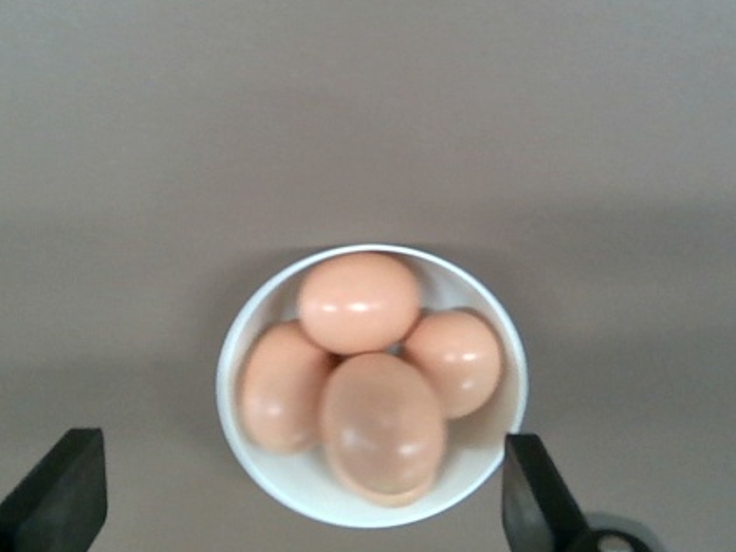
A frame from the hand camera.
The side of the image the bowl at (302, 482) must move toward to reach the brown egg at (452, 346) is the right.
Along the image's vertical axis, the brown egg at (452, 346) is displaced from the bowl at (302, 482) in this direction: up.
